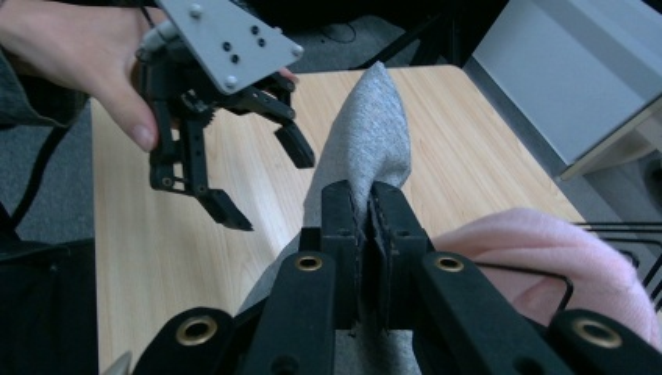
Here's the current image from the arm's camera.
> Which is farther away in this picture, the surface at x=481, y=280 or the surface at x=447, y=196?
surface at x=447, y=196
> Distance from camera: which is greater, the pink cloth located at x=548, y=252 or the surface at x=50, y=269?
surface at x=50, y=269
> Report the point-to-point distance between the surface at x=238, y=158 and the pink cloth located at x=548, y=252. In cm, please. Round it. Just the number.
33
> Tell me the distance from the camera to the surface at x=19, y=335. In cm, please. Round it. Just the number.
29
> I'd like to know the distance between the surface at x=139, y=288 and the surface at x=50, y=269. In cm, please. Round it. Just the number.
11
